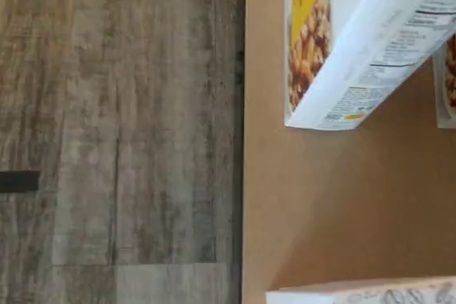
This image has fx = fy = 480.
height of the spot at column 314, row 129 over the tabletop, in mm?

0

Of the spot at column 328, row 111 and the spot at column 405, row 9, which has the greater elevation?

spot at column 405, row 9

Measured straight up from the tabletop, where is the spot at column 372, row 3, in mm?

177

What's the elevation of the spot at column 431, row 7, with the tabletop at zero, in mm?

180

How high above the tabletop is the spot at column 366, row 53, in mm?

134

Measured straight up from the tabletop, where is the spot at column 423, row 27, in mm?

164

